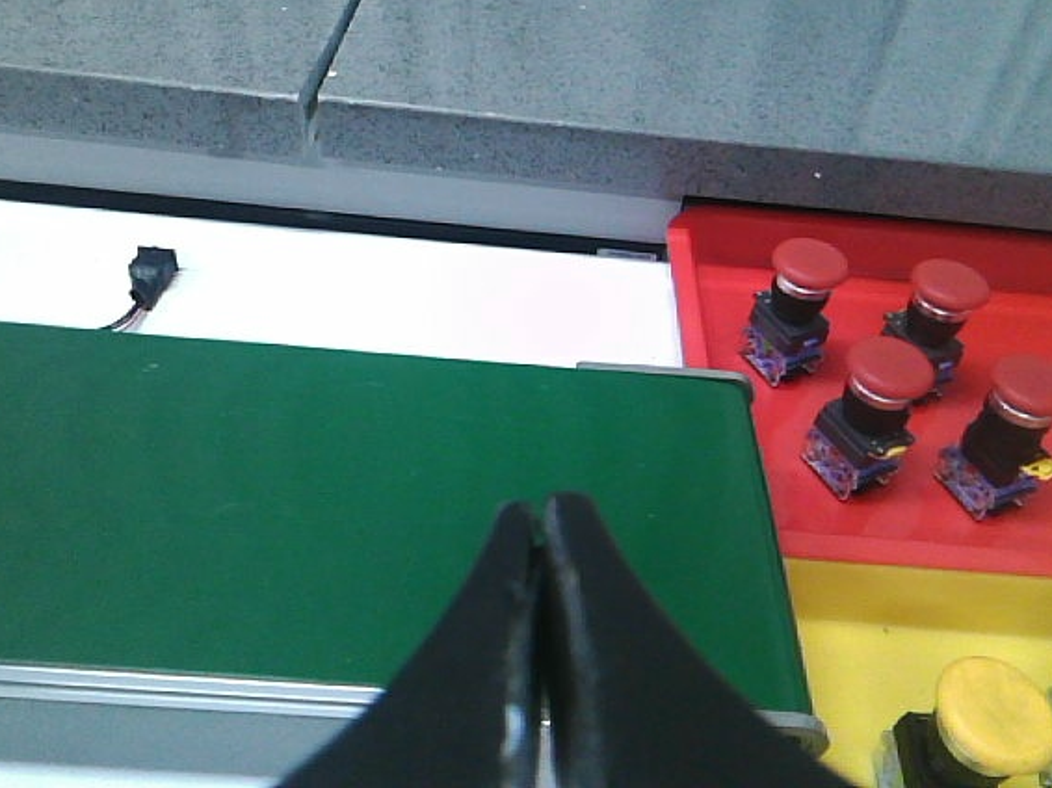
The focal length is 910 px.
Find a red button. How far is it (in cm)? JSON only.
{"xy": [807, 262], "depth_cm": 46.1}
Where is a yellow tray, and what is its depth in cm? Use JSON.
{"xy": [881, 629], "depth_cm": 39.5}
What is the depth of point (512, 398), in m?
0.384
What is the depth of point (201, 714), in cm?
29.4
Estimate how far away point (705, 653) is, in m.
0.307
